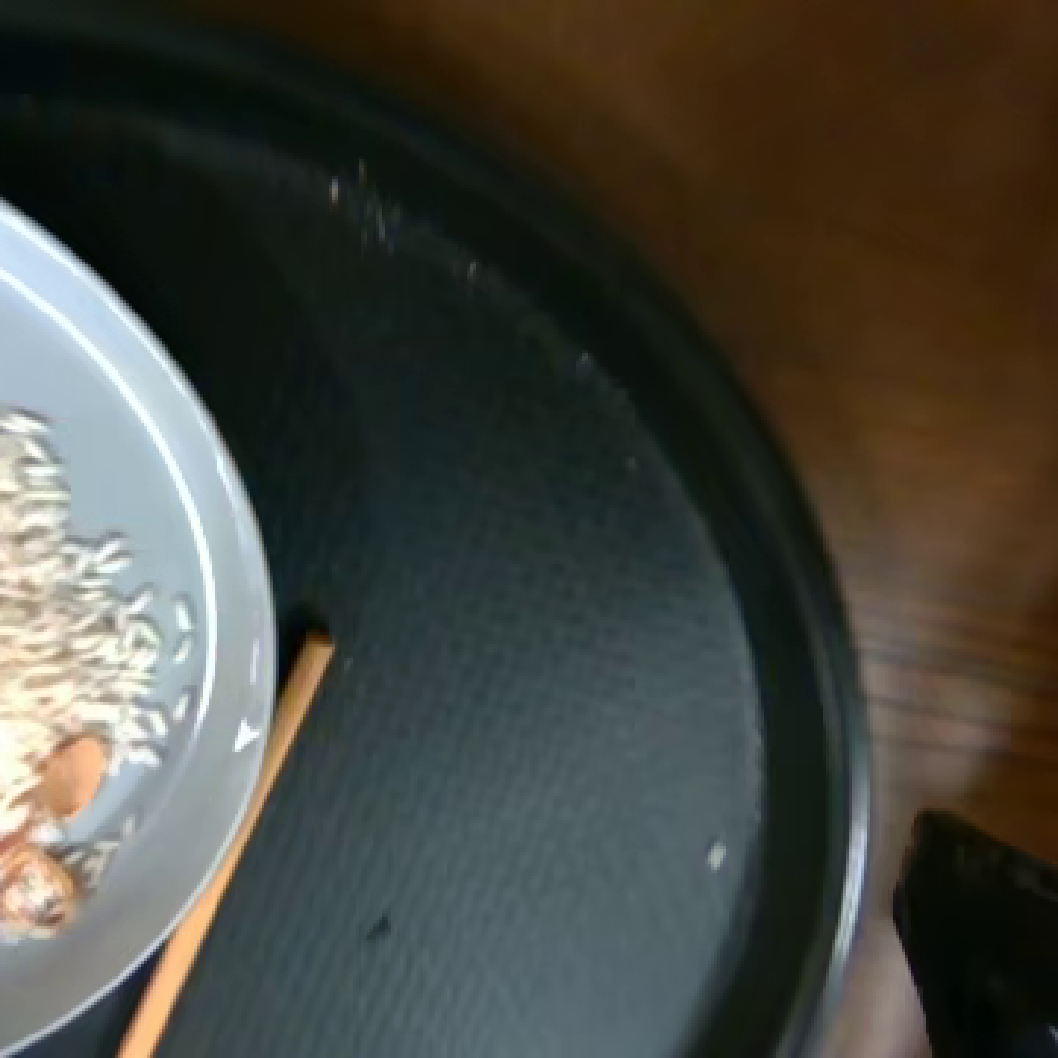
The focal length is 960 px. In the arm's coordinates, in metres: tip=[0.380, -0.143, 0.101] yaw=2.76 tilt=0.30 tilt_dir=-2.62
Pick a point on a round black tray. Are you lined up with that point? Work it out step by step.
Round black tray: pixel (553, 865)
Going straight down, the gripper lands at: (346, 576)
Offset right in the image ≈ 0.048 m
Offset up in the image ≈ -0.074 m
Image right, in the arm's axes = (cos(yaw), sin(yaw)) = (cos(2.76), sin(2.76)) = (-0.928, 0.372)
Image up, in the arm's axes = (-sin(yaw), cos(yaw)) = (-0.372, -0.928)
Move = offset right × image right + offset up × image up = 0.048 × (-0.928, 0.372) + (-0.074) × (-0.372, -0.928) = (-0.017, 0.087) m
New position = tip + move = (0.380, -0.143) + (-0.017, 0.087) = (0.363, -0.056) m
Length of the move = √((-0.017)² + 0.087²) = 0.089 m
Lined up (within 0.02 m)? 0.089 ≥ 0.02, so no
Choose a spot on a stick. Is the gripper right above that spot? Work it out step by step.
Stick: pixel (318, 648)
Going straight down, the gripper lands at: (346, 576)
Offset right in the image ≈ -0.007 m
Offset up in the image ≈ -0.016 m
Image right, in the arm's axes = (cos(yaw), sin(yaw)) = (cos(2.76), sin(2.76)) = (-0.928, 0.372)
Image up, in the arm's axes = (-sin(yaw), cos(yaw)) = (-0.372, -0.928)
Move = offset right × image right + offset up × image up = -0.007 × (-0.928, 0.372) + (-0.016) × (-0.372, -0.928) = (0.012, 0.012) m
New position = tip + move = (0.380, -0.143) + (0.012, 0.012) = (0.392, -0.131) m
Length of the move = √(0.012² + 0.012²) = 0.017 m
Lined up (within 0.02 m)? 0.017 < 0.02, so yes
